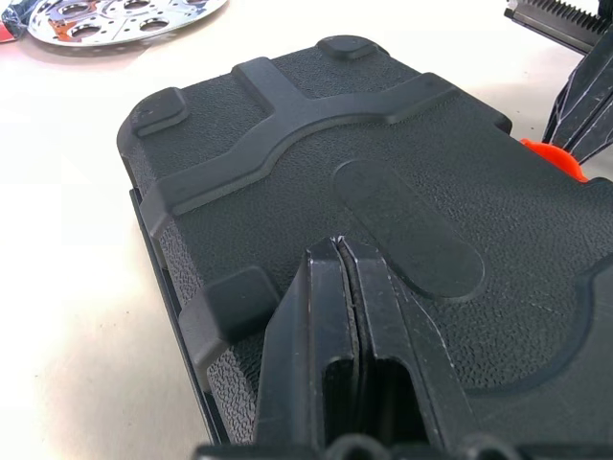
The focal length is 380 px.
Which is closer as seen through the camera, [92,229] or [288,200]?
[288,200]

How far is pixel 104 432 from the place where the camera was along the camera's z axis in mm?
134

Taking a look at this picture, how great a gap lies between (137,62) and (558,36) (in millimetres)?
293

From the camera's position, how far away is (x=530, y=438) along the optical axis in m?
0.078

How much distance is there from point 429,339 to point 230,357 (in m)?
0.048

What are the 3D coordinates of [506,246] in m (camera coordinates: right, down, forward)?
(0.053, 0.004, 0.101)

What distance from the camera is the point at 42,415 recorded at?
13.9cm

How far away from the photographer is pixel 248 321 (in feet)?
0.303

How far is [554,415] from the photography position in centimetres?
8.0

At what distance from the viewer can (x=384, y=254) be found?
100 millimetres

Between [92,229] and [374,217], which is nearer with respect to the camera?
[374,217]

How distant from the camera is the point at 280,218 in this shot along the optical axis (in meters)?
0.111

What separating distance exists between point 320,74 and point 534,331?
0.118 metres

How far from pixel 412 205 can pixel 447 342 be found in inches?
1.61

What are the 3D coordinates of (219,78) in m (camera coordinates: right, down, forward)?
(-0.035, -0.063, 0.155)

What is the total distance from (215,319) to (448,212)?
0.229 feet

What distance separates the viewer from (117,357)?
0.151 m

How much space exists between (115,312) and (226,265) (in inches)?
3.54

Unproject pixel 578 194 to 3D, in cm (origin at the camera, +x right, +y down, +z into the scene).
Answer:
(8.1, -1.2, 11.3)

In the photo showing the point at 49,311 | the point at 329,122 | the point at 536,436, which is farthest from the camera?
the point at 49,311

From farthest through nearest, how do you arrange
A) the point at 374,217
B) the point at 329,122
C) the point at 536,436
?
1. the point at 329,122
2. the point at 374,217
3. the point at 536,436

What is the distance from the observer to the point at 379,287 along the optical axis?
0.242 feet

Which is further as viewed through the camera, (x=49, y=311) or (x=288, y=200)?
(x=49, y=311)
